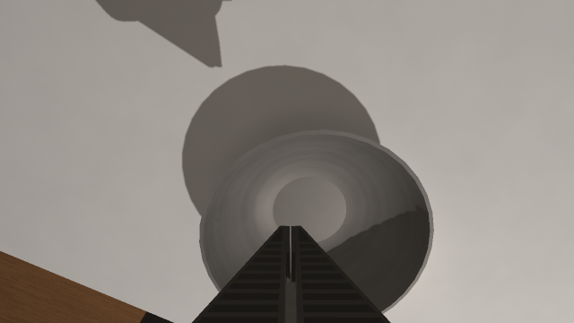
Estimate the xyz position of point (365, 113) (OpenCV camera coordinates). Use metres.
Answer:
(0.072, -0.044, 0.232)

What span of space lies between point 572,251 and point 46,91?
0.555 meters

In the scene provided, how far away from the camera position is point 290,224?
0.853 feet

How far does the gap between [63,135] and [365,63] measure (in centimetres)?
28.5

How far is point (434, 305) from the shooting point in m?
0.296

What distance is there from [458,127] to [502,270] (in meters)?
0.180

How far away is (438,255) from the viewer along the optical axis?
276 mm

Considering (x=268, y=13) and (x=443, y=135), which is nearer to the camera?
(x=268, y=13)

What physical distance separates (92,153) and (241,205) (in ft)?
0.498

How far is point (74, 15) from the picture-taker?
20.8 cm

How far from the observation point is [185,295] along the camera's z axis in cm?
29.0

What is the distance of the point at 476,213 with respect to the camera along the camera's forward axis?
0.860 ft

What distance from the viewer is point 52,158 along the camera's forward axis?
0.243m

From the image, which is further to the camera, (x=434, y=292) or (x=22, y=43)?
(x=434, y=292)

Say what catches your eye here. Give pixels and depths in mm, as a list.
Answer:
- bowl (331, 204): 254 mm

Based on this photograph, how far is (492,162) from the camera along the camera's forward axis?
0.809 ft

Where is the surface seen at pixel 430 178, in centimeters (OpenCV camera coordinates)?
(14.3, 1.7, 25.1)

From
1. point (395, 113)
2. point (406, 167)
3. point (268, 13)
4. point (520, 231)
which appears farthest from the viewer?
point (520, 231)
